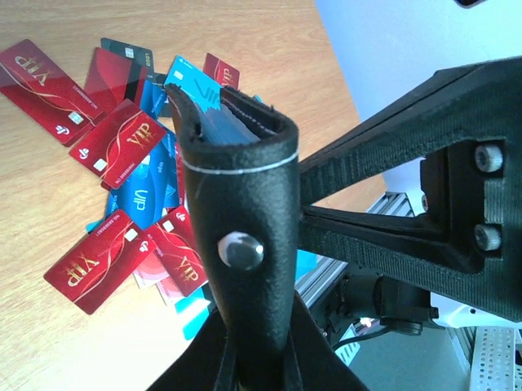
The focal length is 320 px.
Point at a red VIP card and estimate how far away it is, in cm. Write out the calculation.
Location: (33, 81)
Edges: (26, 112), (64, 71)
Span in pixels = sqrt((64 - 26)**2 + (112 - 71)**2) = 56 px
Physical span ~ 5.3 cm
Depth = focal length * physical span / span in pixels = 320 * 5.3 / 56 = 30.3 cm
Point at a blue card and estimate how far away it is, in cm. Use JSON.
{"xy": [194, 83], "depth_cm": 39.4}
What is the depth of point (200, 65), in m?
0.408
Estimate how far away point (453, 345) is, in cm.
71.4
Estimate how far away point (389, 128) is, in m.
0.081
